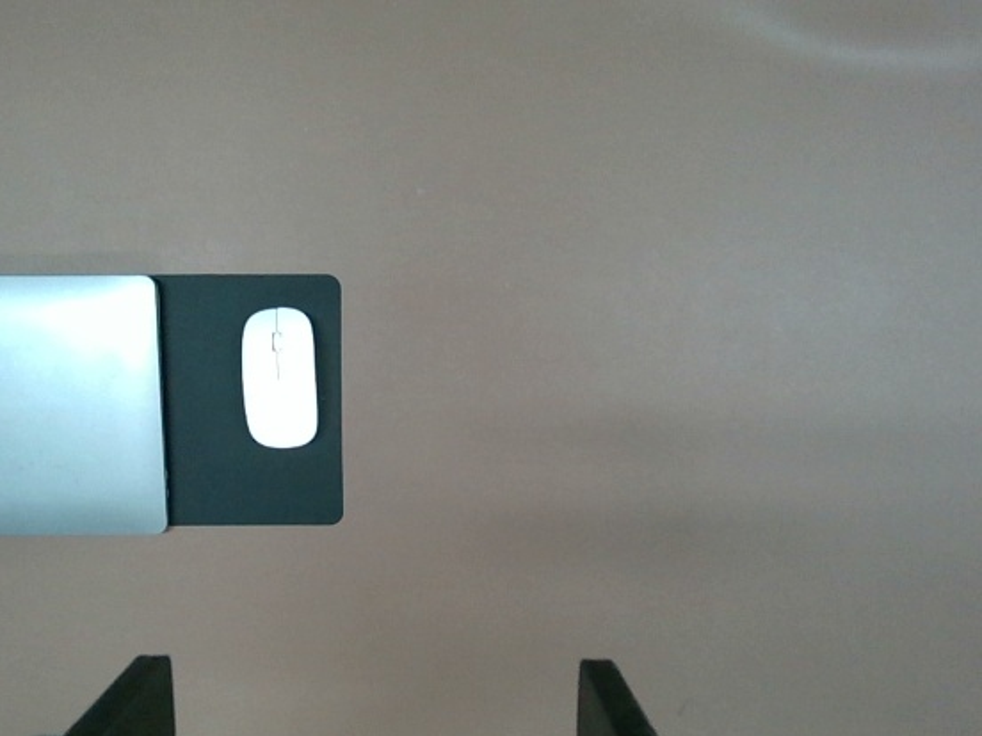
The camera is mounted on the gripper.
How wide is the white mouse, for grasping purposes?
5.8 cm
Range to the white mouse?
56.0 cm
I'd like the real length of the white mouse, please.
11.4 cm
